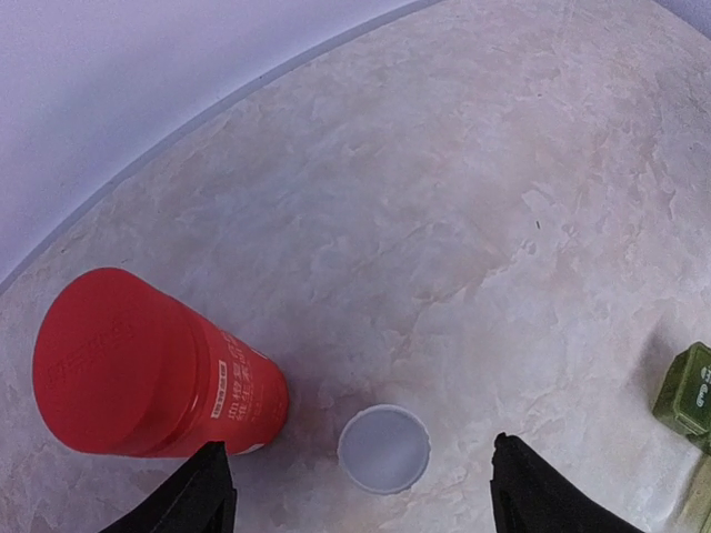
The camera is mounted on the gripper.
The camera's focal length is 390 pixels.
The z-distance from the camera to the spot at [294, 370] is 18.5 cm.
A straight line from the spot at [102, 285] to the spot at [608, 356] would be 21.4 cm long.
The Euclidean distance from the spot at [468, 362] to the spot at [294, 370] measures 8.3 cm.
